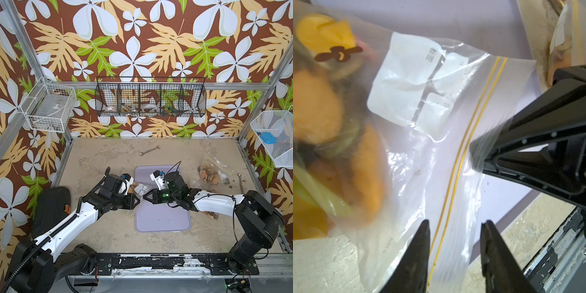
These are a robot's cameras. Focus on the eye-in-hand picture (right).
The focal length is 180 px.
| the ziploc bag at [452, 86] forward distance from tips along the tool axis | 39 millimetres |
